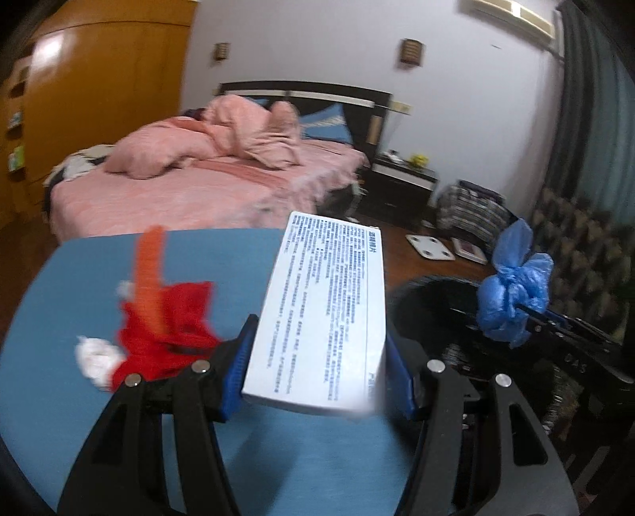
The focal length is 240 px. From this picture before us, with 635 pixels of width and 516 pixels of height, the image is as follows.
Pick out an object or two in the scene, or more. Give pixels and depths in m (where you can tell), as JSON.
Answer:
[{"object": "white paper wad", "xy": [93, 357]}, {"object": "orange strip", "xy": [149, 274], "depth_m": 0.208}, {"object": "white printed box", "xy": [322, 313], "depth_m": 0.106}, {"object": "bin", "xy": [433, 293], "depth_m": 0.396}, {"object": "red cloth", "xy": [167, 337], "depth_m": 0.199}, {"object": "blue mat", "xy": [79, 258]}]

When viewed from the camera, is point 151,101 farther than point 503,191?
Yes

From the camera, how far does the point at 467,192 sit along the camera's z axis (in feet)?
5.153

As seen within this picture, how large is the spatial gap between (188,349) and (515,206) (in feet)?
7.922

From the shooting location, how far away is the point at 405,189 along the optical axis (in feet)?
5.498

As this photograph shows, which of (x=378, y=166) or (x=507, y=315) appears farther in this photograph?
(x=378, y=166)

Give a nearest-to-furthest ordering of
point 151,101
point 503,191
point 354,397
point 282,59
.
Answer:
point 354,397 < point 503,191 < point 282,59 < point 151,101

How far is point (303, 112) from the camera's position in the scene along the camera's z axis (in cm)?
198.4

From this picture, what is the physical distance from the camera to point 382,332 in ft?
0.344

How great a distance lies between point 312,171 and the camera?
3.847 ft

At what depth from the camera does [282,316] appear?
102 mm

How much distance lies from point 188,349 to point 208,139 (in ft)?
3.853

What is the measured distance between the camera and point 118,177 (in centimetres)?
77.2

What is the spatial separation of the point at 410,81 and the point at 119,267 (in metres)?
2.256

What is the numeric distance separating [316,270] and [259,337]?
43 mm

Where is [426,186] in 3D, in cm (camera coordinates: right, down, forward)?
(78.3, -54.3, 160.7)

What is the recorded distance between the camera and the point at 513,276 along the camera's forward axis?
172mm

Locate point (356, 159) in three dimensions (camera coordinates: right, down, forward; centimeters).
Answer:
(28.5, -76.6, 172.2)
